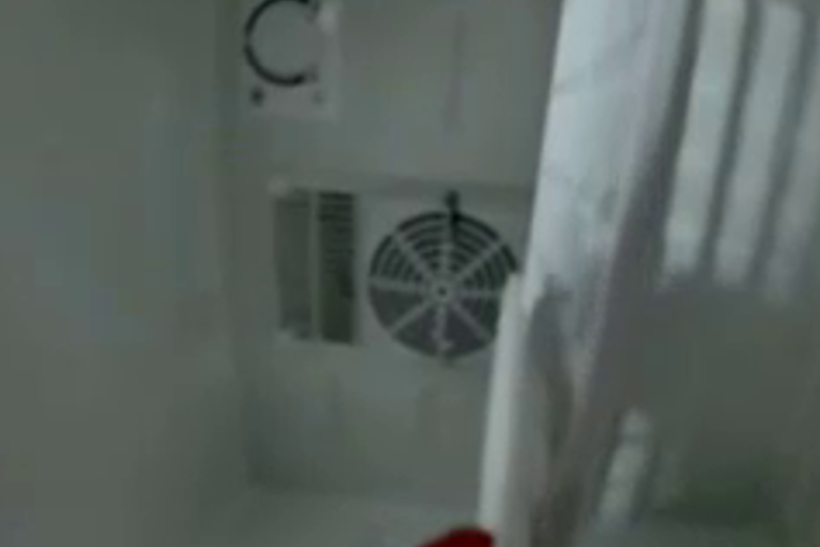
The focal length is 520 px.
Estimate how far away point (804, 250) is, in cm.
27.2
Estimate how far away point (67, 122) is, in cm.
15.0
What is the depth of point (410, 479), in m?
0.337
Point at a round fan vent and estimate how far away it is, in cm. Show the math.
Location: (444, 264)
Endpoints: (404, 340), (478, 223)
Span in the image = √((478 − 404)² + (340 − 223)²) = 138 px
True span ≈ 7.6 cm
Distance = focal length × true span / span in the image = 520 × 7.6 / 138 = 28.6 cm
